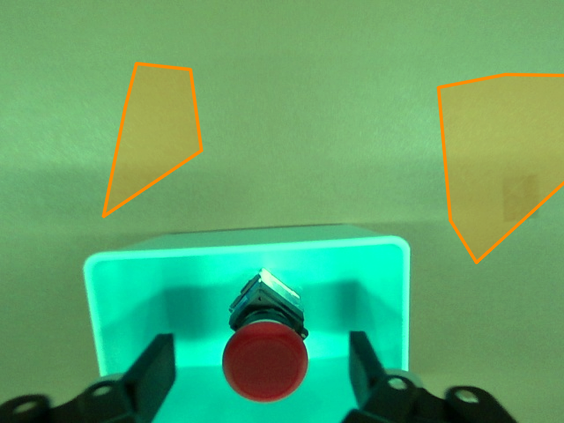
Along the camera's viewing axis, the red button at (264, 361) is 15 centimeters out.
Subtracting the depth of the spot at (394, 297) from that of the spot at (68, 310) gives 6 centimeters.
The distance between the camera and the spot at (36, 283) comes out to 22 centimeters.
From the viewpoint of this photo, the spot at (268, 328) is 15 centimeters away.
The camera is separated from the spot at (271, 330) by 15 centimeters.
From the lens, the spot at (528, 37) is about 21 centimeters away.
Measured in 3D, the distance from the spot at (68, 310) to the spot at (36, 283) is 3 centimeters.
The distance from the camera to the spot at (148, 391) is 12 centimeters.
